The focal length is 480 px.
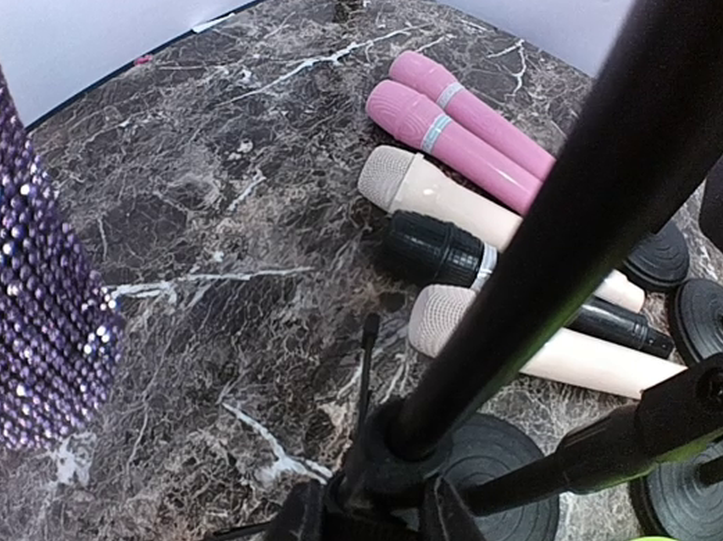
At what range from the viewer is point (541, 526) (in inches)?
8.73

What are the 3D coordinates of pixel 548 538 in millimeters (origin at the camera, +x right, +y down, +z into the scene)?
(102, 148, 220)

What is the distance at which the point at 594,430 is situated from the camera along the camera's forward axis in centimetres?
13.2

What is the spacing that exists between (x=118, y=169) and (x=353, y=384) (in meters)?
0.24

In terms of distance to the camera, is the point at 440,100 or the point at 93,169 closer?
the point at 93,169

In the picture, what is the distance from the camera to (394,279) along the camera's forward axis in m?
0.32

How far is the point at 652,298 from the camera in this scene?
1.175ft

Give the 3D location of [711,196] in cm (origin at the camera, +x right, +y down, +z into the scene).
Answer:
(9.4, -1.9, 10.3)

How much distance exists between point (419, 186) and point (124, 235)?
0.669 feet

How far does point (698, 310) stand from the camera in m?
0.34

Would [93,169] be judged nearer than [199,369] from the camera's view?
No

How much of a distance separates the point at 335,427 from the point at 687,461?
0.781ft

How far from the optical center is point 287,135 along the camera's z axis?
38.1 centimetres

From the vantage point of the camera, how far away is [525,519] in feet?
0.73

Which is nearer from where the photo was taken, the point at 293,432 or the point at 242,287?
the point at 293,432

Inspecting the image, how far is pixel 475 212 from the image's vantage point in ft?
1.05

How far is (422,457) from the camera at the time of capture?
0.09 metres

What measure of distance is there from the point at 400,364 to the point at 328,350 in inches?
1.73

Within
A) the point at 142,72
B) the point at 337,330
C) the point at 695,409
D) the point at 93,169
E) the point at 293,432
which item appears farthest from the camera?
the point at 142,72

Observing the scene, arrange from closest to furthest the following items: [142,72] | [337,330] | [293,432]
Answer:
[293,432] → [337,330] → [142,72]

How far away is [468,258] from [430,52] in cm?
33.7

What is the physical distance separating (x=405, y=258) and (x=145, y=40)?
0.38m

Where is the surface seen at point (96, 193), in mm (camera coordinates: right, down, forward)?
(-195, -55, 309)
